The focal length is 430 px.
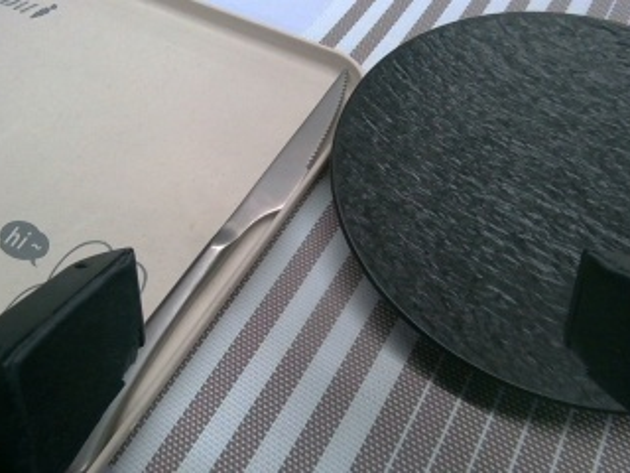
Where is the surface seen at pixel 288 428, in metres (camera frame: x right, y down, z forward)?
(-0.011, 0.077, 0.171)

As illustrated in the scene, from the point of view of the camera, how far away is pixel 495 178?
202mm

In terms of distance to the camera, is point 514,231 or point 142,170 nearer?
point 514,231

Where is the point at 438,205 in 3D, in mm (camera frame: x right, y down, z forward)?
(56, -14, 195)

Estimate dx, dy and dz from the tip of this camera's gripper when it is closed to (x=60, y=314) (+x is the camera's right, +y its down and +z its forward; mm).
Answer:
(-47, 5, -48)

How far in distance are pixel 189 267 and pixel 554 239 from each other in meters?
0.166

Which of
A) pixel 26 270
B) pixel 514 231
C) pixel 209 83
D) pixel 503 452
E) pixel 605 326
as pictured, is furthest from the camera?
pixel 209 83

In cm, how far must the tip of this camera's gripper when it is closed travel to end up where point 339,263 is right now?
9.0

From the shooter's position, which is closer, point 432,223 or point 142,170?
point 432,223

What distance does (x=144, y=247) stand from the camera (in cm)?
21.2

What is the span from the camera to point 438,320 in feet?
0.543

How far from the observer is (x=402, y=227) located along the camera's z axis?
189 mm

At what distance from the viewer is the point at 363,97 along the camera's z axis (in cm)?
21.9

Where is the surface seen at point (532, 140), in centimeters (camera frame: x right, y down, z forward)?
(10.7, -4.7, 21.0)

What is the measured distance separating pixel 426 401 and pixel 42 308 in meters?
0.148

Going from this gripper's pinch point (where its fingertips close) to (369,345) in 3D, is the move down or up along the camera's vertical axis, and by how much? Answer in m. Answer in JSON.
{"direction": "down", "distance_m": 0.041}

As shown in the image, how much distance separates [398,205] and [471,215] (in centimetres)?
3.3

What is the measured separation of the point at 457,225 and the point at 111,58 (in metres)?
0.243

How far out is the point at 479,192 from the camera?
19.9 cm

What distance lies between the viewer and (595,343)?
8.4 centimetres

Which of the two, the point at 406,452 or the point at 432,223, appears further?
the point at 432,223

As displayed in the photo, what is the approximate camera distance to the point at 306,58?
261 mm

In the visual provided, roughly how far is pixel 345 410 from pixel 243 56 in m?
0.216

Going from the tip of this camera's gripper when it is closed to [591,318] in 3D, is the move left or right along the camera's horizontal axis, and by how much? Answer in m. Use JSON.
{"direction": "right", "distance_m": 0.047}

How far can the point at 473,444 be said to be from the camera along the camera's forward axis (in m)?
0.164

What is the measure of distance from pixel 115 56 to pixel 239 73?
0.289 feet

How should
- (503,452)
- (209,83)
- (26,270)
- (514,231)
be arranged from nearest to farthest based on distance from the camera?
1. (503,452)
2. (514,231)
3. (26,270)
4. (209,83)
